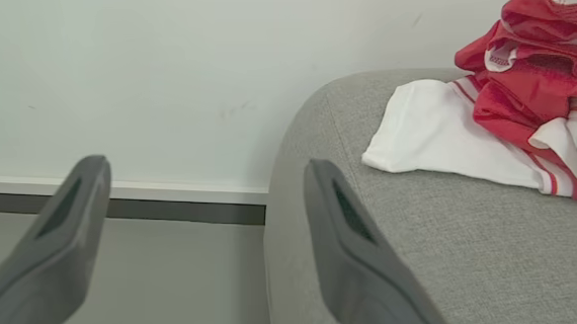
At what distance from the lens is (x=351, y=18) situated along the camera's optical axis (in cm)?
63.6

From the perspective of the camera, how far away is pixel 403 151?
1.270ft

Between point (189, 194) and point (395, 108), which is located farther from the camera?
point (189, 194)

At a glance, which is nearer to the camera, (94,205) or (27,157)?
(94,205)

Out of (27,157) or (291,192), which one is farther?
(27,157)

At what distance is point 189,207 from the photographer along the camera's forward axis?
30.54 inches

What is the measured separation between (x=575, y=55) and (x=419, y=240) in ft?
0.532

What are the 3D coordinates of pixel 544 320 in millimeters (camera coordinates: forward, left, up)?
(269, -127, -80)

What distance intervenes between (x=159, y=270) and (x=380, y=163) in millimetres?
442

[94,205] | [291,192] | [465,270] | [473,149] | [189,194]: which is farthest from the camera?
[189,194]

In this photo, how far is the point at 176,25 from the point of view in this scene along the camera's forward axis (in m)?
0.616

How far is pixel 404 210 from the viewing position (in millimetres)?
348

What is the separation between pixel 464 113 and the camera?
1.360ft

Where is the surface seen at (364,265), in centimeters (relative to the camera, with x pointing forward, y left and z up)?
(8.4, -1.2, -1.7)

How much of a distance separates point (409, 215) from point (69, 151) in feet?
1.787

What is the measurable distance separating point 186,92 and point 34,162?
0.873ft

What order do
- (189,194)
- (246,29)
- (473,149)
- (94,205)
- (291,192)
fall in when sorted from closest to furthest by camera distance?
1. (94,205)
2. (473,149)
3. (291,192)
4. (246,29)
5. (189,194)

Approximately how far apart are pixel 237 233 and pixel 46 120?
339 millimetres

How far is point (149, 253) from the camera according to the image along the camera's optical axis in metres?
0.730

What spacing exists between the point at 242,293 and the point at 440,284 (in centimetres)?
44.2

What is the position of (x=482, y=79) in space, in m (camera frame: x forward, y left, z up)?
(0.442, -0.162, 0.071)

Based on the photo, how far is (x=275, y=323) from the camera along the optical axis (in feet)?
1.582

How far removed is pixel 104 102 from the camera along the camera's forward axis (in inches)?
26.13
